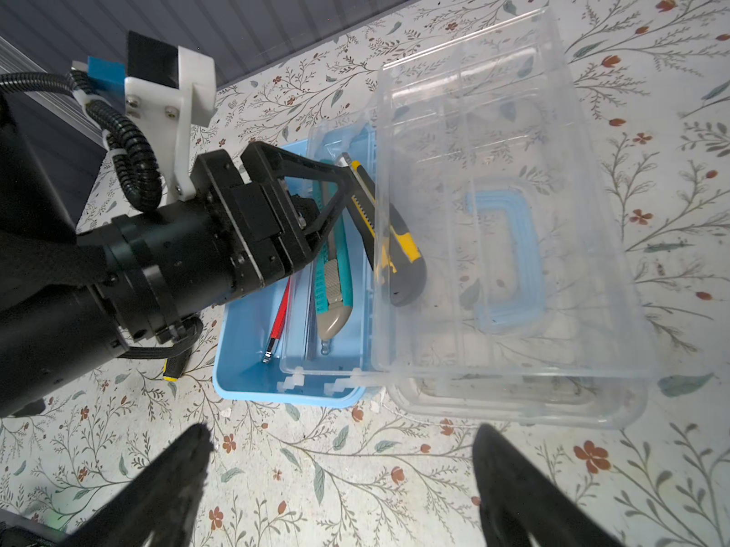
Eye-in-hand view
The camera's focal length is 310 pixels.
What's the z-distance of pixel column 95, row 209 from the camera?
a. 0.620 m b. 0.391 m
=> a
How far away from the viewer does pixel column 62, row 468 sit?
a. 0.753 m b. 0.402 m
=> b
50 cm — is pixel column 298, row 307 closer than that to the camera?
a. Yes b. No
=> a
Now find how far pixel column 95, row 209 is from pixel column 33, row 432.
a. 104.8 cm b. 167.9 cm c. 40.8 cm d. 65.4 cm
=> c
